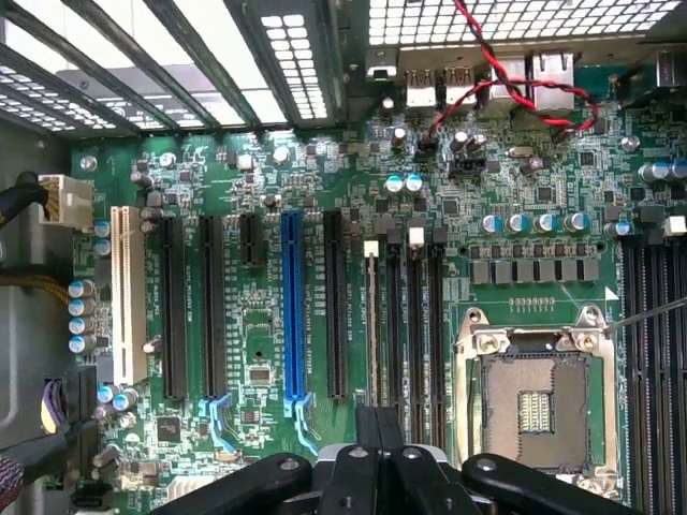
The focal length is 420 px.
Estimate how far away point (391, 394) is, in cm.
20.7
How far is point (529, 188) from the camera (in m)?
0.207
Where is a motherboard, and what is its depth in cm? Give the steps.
Location: (275, 281)
Edges: (74, 314), (667, 301)
Span in pixels = √((667 − 74)² + (314 − 301)²) = 593 px
True span ≈ 28.7 cm
Distance from the camera = focal length × true span ÷ span in pixels = 420 × 28.7 ÷ 593 = 20.3 cm
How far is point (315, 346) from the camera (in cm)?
21.2
